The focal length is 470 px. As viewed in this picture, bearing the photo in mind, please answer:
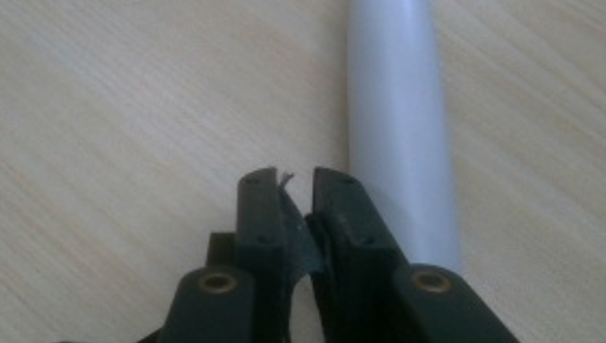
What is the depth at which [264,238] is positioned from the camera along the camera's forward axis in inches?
2.94

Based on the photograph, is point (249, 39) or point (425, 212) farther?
point (249, 39)

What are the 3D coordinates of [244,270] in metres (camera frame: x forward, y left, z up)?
(0.073, 0.009, -0.016)

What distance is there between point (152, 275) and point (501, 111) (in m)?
0.115

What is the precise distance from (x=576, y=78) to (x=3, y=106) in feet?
0.583

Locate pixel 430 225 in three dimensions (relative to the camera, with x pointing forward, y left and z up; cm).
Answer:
(9.8, -2.5, -1.1)

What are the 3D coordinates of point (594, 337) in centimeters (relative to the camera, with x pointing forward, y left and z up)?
(13.3, -7.7, -4.4)

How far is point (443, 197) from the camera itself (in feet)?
0.332

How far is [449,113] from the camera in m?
0.149

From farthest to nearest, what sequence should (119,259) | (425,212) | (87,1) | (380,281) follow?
1. (87,1)
2. (119,259)
3. (425,212)
4. (380,281)

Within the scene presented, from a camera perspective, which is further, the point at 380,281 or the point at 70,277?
the point at 70,277

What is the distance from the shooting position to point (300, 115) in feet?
0.465

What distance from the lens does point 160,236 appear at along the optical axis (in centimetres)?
12.5

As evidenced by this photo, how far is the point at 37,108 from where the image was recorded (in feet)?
0.427

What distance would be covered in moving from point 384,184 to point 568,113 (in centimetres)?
8.7

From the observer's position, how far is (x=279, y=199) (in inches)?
3.47

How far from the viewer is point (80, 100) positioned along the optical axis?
0.133 meters

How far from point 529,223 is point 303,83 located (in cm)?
7.7

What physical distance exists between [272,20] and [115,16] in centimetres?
5.0

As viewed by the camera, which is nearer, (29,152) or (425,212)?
(425,212)

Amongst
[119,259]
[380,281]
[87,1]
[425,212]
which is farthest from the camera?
[87,1]

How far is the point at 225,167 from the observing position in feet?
0.438
